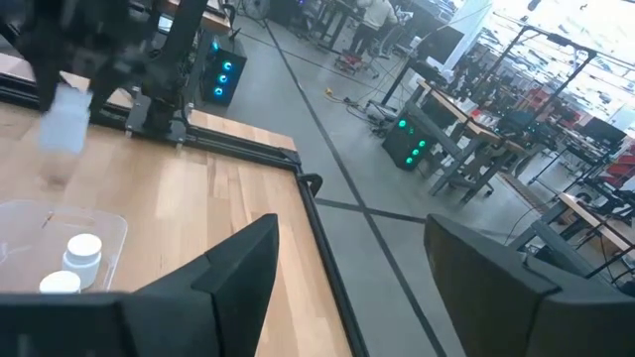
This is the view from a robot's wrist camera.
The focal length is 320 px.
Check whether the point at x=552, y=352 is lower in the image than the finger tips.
yes

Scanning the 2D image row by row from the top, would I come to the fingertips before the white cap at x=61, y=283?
yes

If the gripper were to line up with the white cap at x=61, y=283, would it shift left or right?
left

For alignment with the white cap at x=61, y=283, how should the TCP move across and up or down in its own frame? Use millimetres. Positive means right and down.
-288, 175

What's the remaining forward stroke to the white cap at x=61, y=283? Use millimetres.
185

